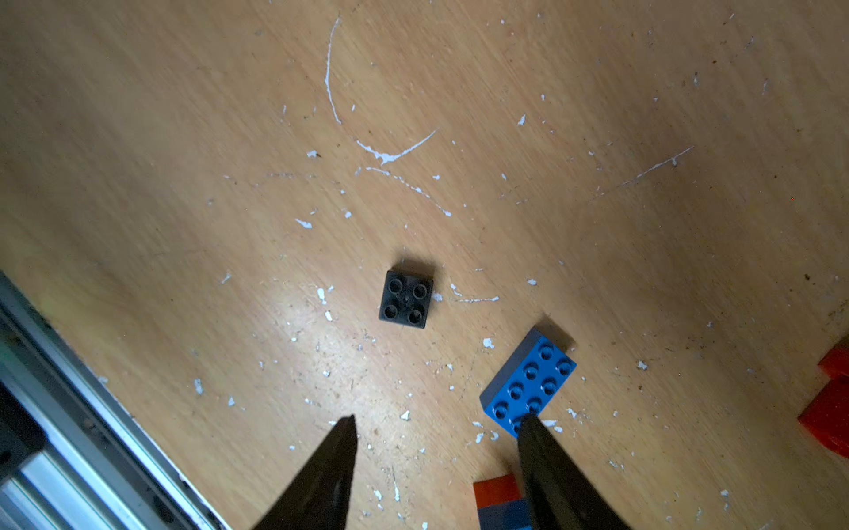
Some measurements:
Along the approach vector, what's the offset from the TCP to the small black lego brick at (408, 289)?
The small black lego brick at (408, 289): 10.4 centimetres.

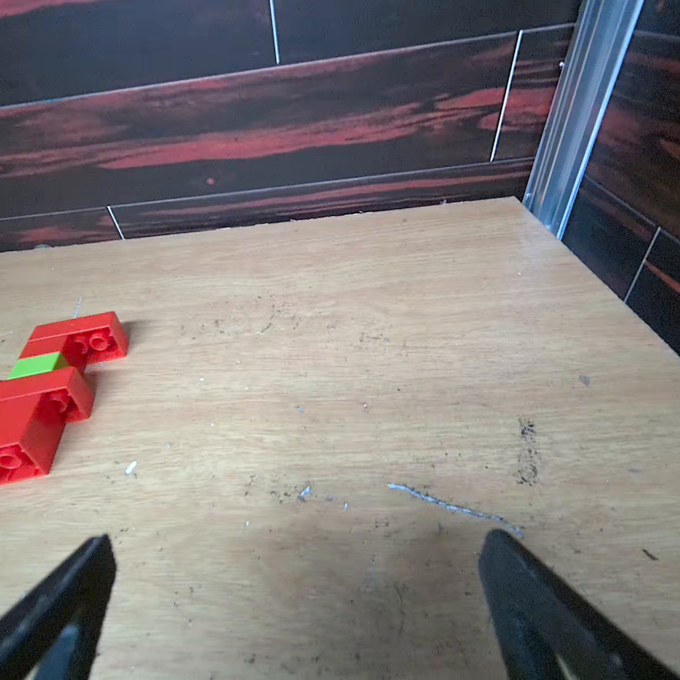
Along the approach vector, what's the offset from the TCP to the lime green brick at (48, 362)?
The lime green brick at (48, 362): 16.7 centimetres.

